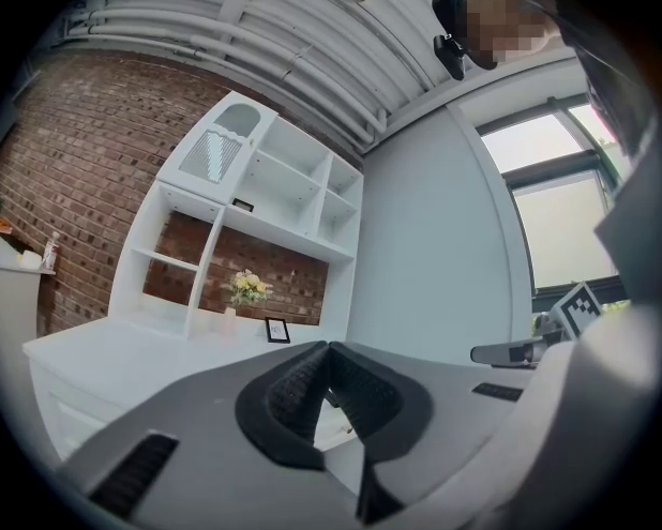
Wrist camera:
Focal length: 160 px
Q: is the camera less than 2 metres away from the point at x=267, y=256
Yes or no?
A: Yes
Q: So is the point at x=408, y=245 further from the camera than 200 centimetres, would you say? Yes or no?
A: No
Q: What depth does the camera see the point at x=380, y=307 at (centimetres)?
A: The camera is 104.2 centimetres from the point at x=380, y=307.
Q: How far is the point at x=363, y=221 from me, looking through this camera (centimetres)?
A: It's about 141.4 centimetres away.
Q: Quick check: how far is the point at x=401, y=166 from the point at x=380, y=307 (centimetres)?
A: It comes to 119.3 centimetres.
